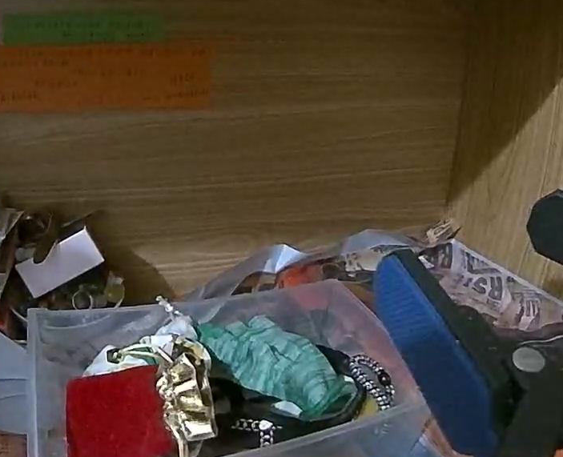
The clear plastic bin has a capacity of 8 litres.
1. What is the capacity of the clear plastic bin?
8 litres
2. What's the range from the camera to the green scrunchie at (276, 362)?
Looks like 31.6 cm.
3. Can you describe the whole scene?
A clear plastic bin holding red, gold and green items sits in a compartment with wood-grain walls. Printed paper lies behind the bin, and a pile of odds and ends is on the left. Green and orange labels are on the back wall, and a blue and black gripper reaches in from the right.
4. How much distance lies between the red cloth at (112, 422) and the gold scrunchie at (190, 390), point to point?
About 5.0 cm, straight-line.
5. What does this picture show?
It shows a clear plastic bin of colourful fabric items and accessories inside a wooden compartment, with part of a blue and black gripper at the right.
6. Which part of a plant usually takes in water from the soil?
The roots usually take in water from the soil.
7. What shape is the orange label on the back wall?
The orange label is rectangular.
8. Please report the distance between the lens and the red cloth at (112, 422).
Roughly 25.9 cm.
